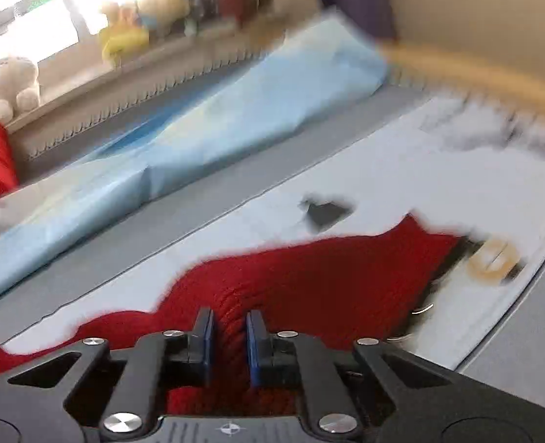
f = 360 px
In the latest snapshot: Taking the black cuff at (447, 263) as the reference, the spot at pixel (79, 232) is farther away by 18.5 centimeters.
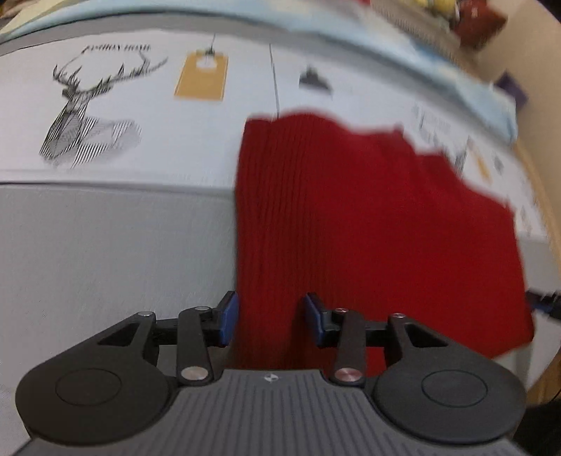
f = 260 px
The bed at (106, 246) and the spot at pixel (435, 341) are 22.5 centimeters apart.
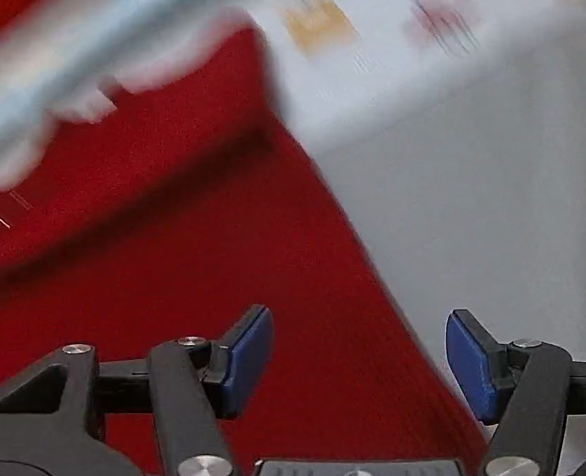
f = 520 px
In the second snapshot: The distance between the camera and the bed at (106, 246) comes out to 18.3 centimeters.
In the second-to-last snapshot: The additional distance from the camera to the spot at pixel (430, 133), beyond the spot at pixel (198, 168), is 17.9 centimeters.
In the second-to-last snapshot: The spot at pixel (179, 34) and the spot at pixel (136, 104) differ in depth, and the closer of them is the spot at pixel (136, 104).
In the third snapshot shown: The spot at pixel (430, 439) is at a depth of 24.3 centimeters.
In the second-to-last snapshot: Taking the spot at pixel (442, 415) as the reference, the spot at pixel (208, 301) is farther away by 15.6 centimeters.
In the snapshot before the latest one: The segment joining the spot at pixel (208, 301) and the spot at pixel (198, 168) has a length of 12.4 centimeters.
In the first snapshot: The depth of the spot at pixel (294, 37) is 68.7 centimeters.
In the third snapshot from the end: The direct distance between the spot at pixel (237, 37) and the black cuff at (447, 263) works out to 108.3 centimeters.
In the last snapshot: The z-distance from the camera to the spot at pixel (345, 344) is 29.2 centimeters.
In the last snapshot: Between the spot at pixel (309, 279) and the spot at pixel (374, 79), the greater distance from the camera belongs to the spot at pixel (374, 79).
